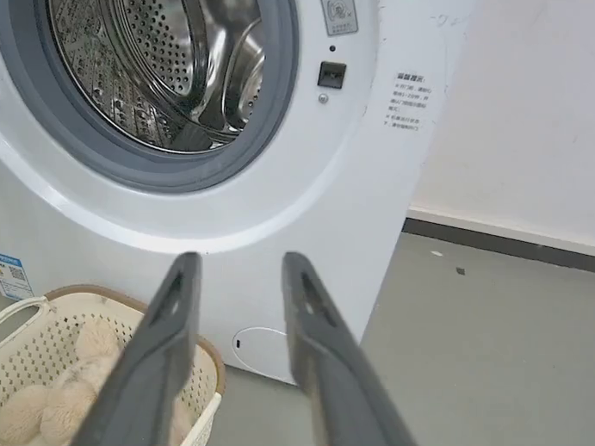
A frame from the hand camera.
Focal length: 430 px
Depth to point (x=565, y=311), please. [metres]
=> 0.908 metres.
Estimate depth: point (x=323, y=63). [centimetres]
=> 39.0 centimetres.
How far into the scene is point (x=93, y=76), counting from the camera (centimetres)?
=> 68.3 centimetres.
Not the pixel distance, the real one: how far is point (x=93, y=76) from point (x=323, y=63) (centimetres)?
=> 48.3 centimetres.
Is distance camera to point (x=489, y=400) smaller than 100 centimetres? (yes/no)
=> Yes.
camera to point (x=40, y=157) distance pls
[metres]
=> 0.513 metres.
